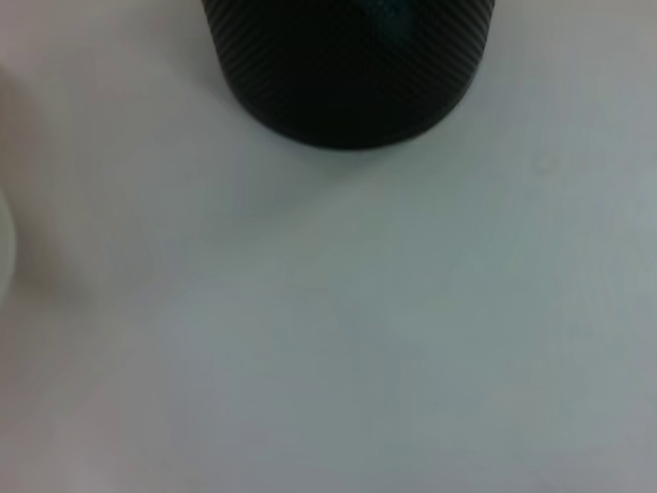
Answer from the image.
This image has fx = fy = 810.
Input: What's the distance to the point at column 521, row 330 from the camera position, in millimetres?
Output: Around 212 millimetres.
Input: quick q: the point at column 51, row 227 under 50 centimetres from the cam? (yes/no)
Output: Yes.
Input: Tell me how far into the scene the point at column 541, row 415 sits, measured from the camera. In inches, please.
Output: Around 8.0 inches.
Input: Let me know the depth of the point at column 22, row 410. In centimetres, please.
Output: Around 21.0 centimetres.
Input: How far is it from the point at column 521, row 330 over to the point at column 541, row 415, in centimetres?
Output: Around 2.2 centimetres.
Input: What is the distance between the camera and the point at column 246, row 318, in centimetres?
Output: Around 21.6 centimetres.
